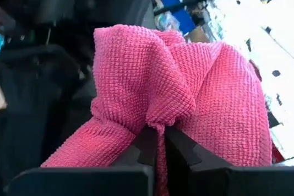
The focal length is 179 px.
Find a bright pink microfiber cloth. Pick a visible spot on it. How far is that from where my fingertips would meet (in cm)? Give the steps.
Where the fingertips would meet: pixel (159, 129), depth ≈ 10.9 cm
Bright pink microfiber cloth: pixel (188, 98), depth ≈ 9.0 cm
Forward = object depth − fingertip depth = 9.0 − 10.9 = -1.9 cm
Right of the fingertips ≈ 1.2 cm
Down from the fingertips ≈ -1.9 cm
Total distance = √(forward² + right² + down²) = √((-1.9)² + 1.2² + (-1.9)²) = 2.9 cm
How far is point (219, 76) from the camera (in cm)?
10.0
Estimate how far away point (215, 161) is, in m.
0.060
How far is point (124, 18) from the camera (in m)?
0.140
